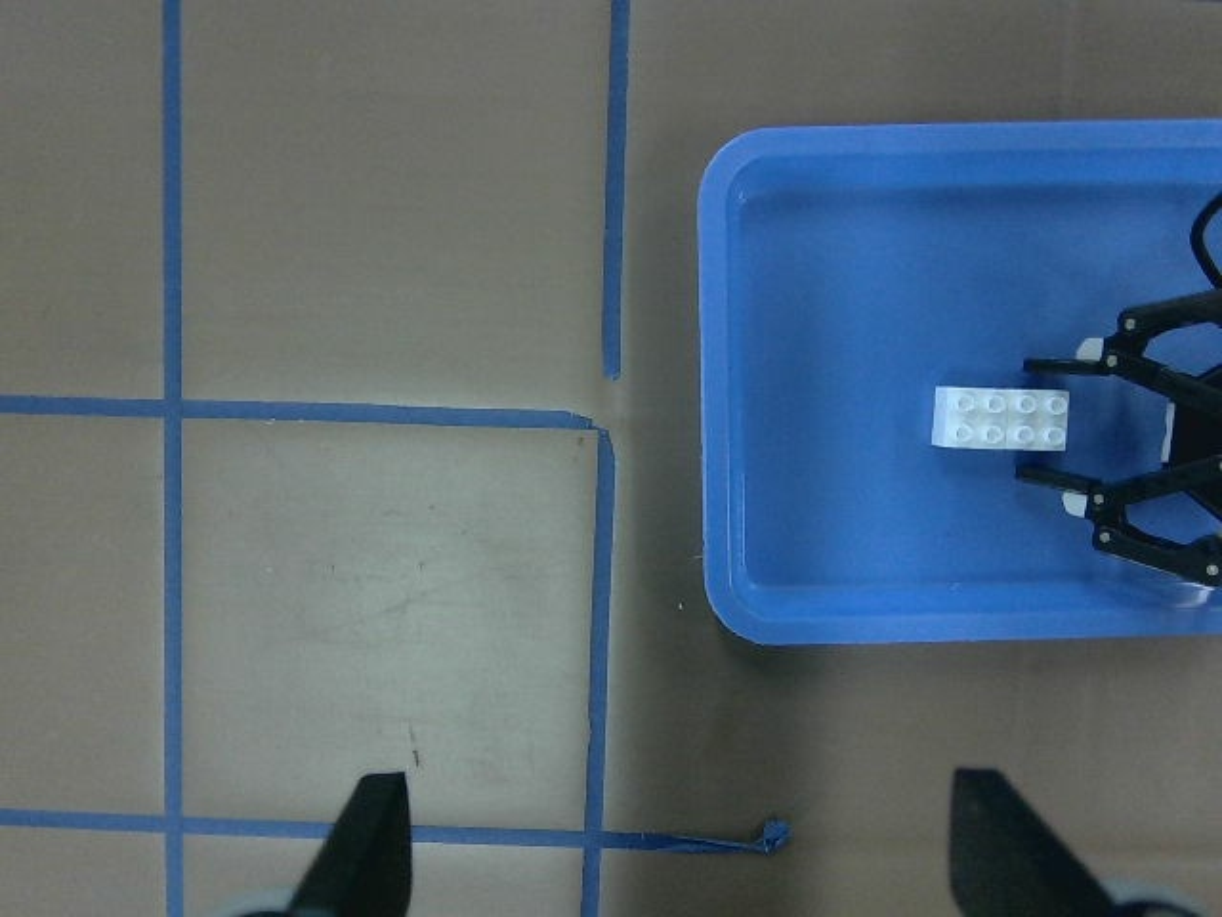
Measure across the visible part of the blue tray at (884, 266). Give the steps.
Physical size ≈ 26.4 cm
Opposite edges: (959, 124), (968, 638)
Apparent size = √((968 − 959)² + (638 − 124)²) = 514 px
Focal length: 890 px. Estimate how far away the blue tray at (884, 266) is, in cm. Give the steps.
Depth = focal length × physical size ÷ apparent size = 890 × 26.4 ÷ 514 = 45.7 cm
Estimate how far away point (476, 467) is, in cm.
49.2
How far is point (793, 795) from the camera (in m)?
0.506
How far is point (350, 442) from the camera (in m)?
0.491
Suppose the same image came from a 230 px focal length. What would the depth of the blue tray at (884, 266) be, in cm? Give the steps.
Depth = focal length × physical size ÷ apparent size = 230 × 26.4 ÷ 514 = 11.8 cm
